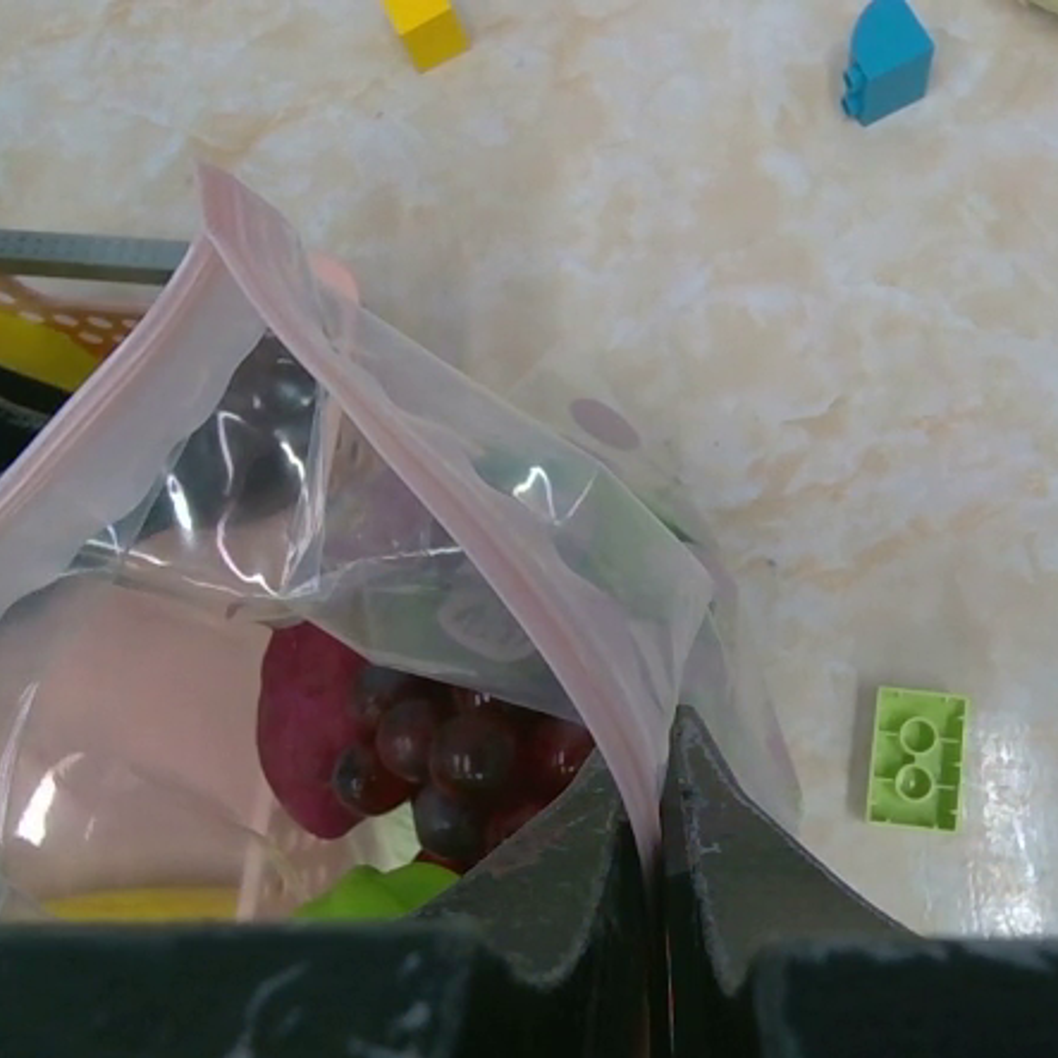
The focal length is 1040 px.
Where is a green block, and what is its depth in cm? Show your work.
Pixel: (920, 717)
Endpoints: (911, 825), (924, 694)
Span in the image = sqrt((924 - 911)^2 + (825 - 694)^2) = 132 px
Physical span: about 4.6 cm
Distance from the camera = focal length * physical span / span in the image = 1040 * 4.6 / 132 = 36.2 cm
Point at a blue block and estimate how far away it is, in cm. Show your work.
Pixel: (884, 77)
Endpoints: (851, 57), (929, 70)
Span in the image = sqrt((929 - 851)^2 + (70 - 57)^2) = 79 px
Physical span: about 3.2 cm
Distance from the camera = focal length * physical span / span in the image = 1040 * 3.2 / 79 = 42.1 cm
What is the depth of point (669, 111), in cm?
43.3
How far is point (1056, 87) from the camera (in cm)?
41.9
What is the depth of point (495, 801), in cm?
21.8
